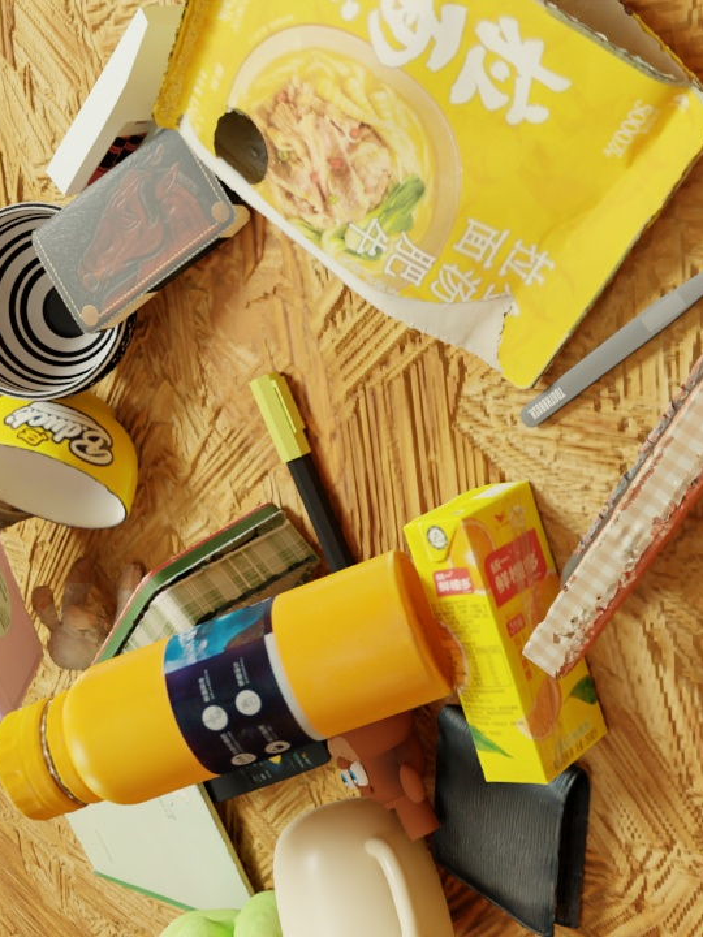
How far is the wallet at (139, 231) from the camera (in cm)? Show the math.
Opposite edges: (62, 300), (215, 175)
Actual size parallel to the image plane ~ 11.2 cm
Size in the image = sqrt((215 - 62)**2 + (300 - 175)**2) = 198 px
Focal length ~ 1190 px
Distance = focal length * actual size / size in the image = 1190 * 11.2 / 198 = 67.3 cm
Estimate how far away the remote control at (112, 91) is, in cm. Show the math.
Opposite edges: (181, 6), (71, 195)
Actual size parallel to the image plane ~ 12.1 cm
Size in the image = sqrt((181 - 71)**2 + (195 - 6)**2) = 219 px
Distance = focal length * actual size / size in the image = 1190 * 12.1 / 219 = 65.7 cm
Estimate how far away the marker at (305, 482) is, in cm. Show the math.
Opposite edges: (265, 375), (345, 568)
Actual size parallel to the image plane ~ 11.9 cm
Size in the image = sqrt((345 - 265)**2 + (568 - 375)**2) = 209 px
Distance = focal length * actual size / size in the image = 1190 * 11.9 / 209 = 67.8 cm
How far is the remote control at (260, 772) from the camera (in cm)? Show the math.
Opposite edges: (208, 793), (328, 750)
Actual size parallel to the image plane ~ 8.7 cm
Size in the image = sqrt((328 - 208)**2 + (793 - 750)**2) = 127 px
Distance = focal length * actual size / size in the image = 1190 * 8.7 / 127 = 81.5 cm
